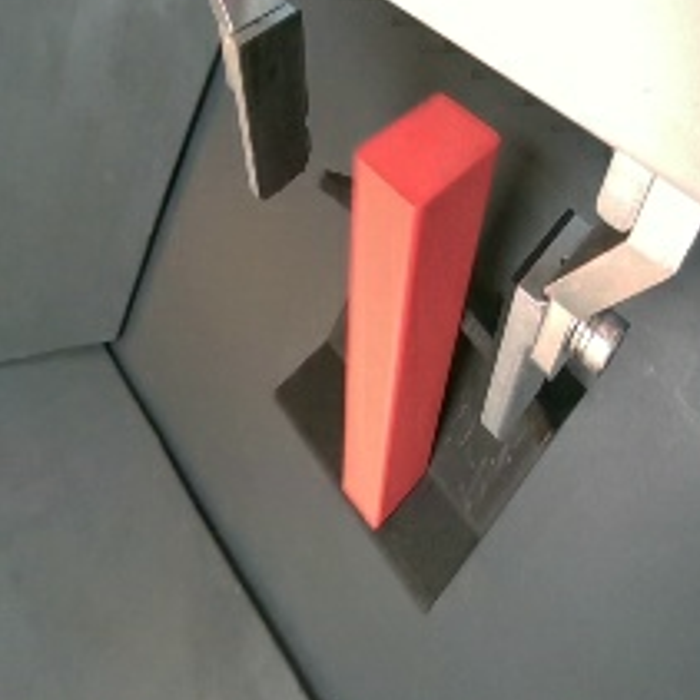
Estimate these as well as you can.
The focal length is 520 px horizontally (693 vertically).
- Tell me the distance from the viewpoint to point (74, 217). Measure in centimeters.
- 37.4cm
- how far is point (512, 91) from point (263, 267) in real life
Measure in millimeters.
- 168mm
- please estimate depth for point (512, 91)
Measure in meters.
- 0.247m
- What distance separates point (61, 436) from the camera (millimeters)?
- 399mm
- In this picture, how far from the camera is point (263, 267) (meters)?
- 0.335m
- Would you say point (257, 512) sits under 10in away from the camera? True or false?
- false
